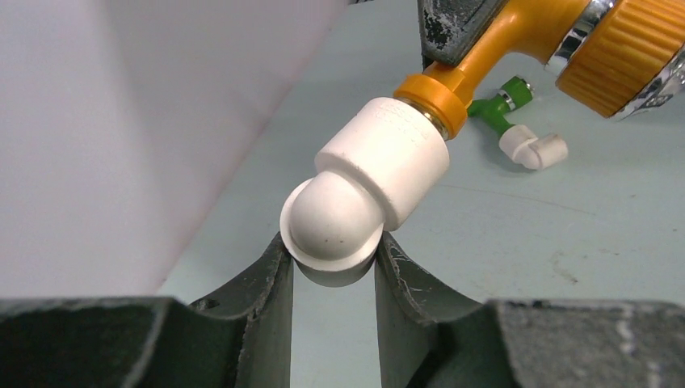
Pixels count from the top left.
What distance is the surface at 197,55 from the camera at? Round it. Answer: 0.64 meters
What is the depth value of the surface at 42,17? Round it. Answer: 0.48 meters
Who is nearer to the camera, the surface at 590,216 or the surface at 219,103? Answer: The surface at 590,216
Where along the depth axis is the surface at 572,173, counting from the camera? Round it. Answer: 0.38 meters
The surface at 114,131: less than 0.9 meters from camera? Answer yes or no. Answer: Yes
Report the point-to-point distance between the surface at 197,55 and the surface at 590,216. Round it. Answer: 0.66 meters
